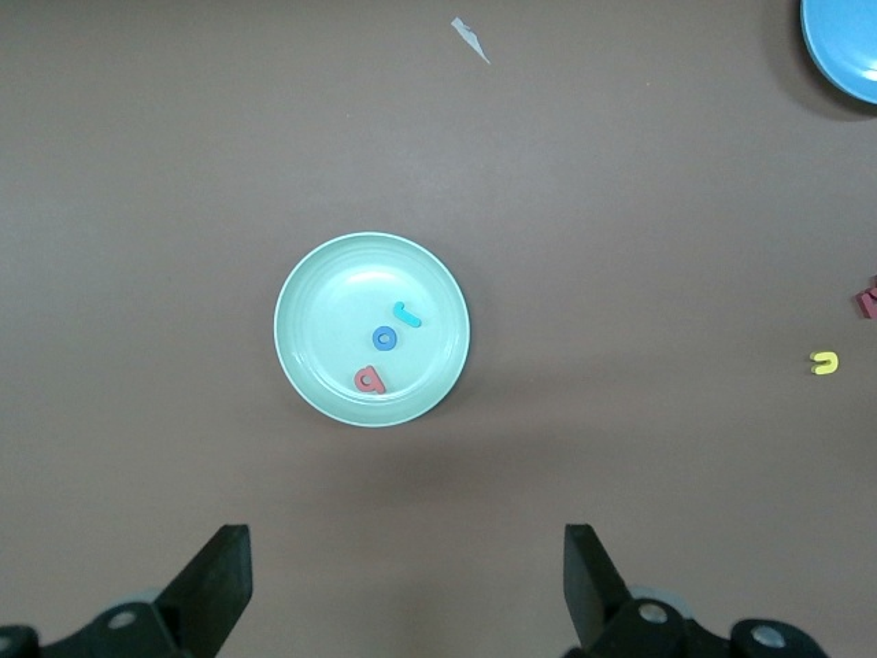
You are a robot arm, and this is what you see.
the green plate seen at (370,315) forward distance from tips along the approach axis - 39.6 centimetres
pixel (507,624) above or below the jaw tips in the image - below
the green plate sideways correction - 6.6 centimetres to the left
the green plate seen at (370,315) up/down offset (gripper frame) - 4.8 centimetres up
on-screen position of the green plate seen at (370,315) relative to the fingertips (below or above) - above
